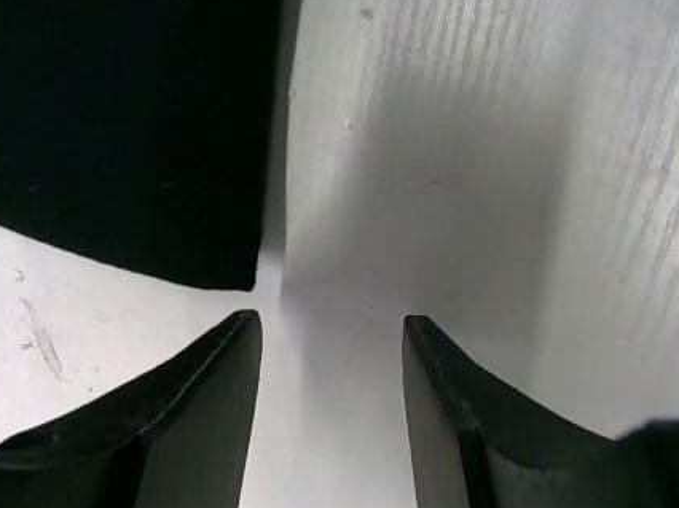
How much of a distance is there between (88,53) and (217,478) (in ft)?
0.340

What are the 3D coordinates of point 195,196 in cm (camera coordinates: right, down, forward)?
(-3.6, -1.4, 15.6)

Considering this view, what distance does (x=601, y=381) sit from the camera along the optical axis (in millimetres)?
144

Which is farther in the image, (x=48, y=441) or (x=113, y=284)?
(x=113, y=284)

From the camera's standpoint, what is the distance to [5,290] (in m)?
0.197

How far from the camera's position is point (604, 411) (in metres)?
0.146

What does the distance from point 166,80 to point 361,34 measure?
0.047m

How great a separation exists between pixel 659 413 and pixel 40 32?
0.173 meters

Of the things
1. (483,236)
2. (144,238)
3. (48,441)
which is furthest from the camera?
(144,238)

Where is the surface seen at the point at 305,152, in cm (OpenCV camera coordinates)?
(-0.8, -2.4, 14.8)

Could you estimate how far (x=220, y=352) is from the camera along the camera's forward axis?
0.381 ft

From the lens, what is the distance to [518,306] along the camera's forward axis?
0.144 meters

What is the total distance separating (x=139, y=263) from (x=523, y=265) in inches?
3.98

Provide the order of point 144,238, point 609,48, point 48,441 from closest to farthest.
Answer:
point 48,441 → point 609,48 → point 144,238

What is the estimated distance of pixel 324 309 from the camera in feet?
0.530

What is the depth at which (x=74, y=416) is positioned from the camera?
0.287ft

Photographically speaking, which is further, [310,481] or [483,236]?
[310,481]

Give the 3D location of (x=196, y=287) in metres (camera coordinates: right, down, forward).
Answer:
(-0.039, 0.009, 0.170)

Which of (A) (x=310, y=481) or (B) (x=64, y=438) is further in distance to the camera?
(A) (x=310, y=481)

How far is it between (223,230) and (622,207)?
9.4 centimetres

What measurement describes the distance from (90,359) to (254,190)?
86mm

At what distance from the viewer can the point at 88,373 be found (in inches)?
7.80

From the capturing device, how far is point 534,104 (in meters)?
0.128
